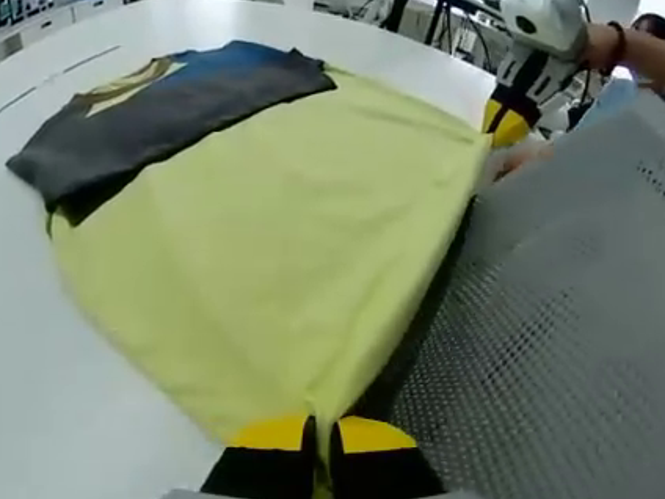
i need the depth for the surface at (430, 65) 0.48 metres
i need the depth for the surface at (243, 402) 0.12 metres
i need the depth for the surface at (41, 229) 0.16 metres
i need the depth for the surface at (424, 38) 1.58 metres
i need the depth for the surface at (279, 170) 0.22 metres
i need the depth for the surface at (39, 204) 0.18 metres
Depth to the surface at (109, 396), please. 0.12 metres
Give me the direct distance from the surface at (109, 396) to the surface at (41, 229). 0.14 metres
